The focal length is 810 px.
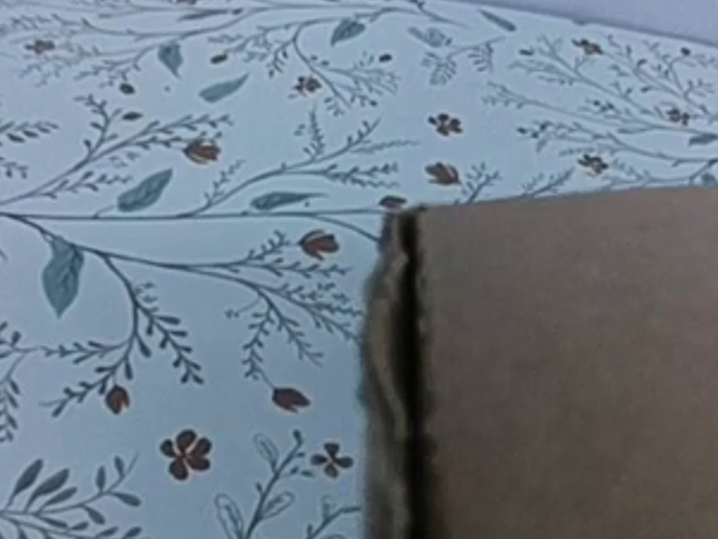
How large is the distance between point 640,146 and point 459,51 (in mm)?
114

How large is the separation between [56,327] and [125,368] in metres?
0.03

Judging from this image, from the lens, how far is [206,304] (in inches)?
11.40

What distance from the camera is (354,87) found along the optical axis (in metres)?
0.40

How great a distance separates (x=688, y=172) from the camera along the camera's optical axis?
1.297 feet

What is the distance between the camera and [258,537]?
22.8 centimetres

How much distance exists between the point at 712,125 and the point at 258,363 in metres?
0.31

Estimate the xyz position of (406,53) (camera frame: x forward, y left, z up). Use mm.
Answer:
(431, -24, 117)

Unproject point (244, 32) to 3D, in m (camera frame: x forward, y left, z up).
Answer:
(0.426, 0.063, 0.128)

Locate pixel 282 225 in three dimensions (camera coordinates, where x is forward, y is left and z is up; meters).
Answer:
(0.323, 0.030, 0.018)

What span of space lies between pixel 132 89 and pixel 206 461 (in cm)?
20.7

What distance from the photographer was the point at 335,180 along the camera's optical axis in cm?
34.7

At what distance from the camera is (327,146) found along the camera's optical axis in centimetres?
36.3

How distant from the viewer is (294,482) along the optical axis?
243mm

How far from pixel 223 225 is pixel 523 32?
251 millimetres

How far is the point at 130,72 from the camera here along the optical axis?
1.273 ft

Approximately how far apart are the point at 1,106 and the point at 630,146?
31.2 cm

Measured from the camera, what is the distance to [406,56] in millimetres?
429
